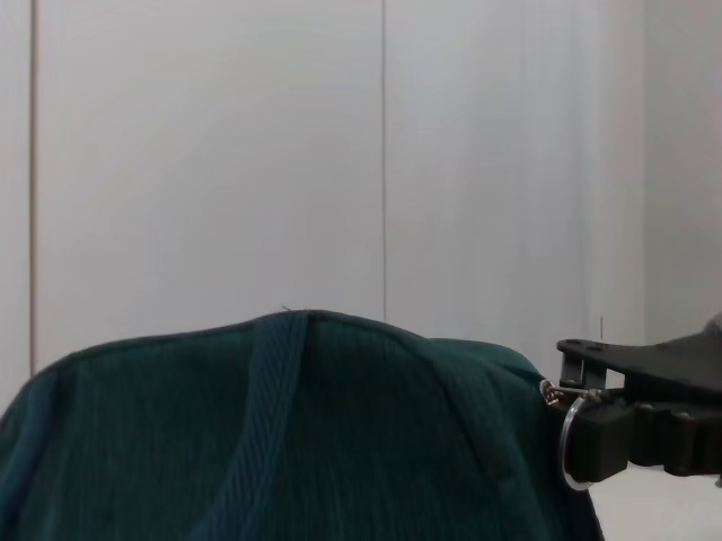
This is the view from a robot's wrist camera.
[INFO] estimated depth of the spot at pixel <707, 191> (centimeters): 164.1
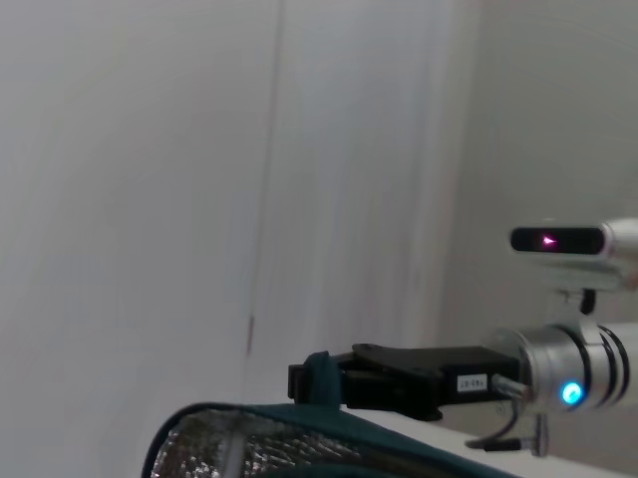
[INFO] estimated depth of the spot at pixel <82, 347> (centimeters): 44.3
